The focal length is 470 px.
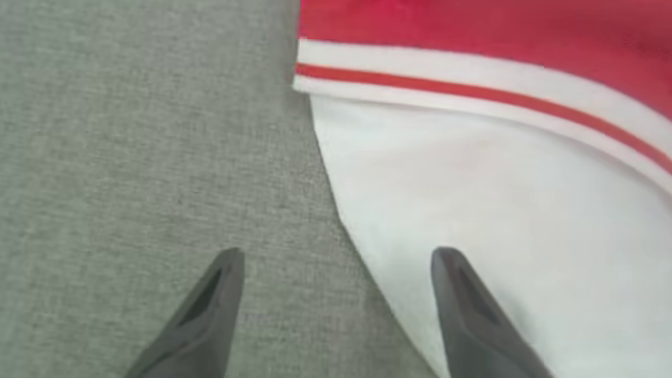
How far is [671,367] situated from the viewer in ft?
0.43

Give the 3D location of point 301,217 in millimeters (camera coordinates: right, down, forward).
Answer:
(-10, 8, 133)

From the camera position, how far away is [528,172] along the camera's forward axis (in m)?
0.15

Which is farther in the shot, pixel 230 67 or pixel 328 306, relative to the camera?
pixel 230 67

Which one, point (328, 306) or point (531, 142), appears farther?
point (531, 142)

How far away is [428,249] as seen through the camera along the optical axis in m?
0.14

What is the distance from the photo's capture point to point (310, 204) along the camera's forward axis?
0.14 meters

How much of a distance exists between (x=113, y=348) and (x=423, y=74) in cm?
11.9

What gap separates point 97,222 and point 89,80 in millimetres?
49

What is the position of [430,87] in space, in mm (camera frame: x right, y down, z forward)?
(30, -32, 152)

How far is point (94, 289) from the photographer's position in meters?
0.11

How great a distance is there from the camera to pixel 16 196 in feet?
0.39

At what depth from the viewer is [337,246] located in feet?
0.43

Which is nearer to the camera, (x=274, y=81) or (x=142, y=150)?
(x=142, y=150)

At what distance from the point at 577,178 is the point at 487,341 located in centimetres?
9.6

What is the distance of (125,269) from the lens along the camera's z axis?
115mm

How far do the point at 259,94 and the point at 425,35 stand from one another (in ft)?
0.18

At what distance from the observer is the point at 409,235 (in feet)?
0.45

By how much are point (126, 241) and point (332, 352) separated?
0.06m

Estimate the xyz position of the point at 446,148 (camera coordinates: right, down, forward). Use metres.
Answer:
(0.036, -0.013, 0.154)

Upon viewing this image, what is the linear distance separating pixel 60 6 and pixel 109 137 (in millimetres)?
58
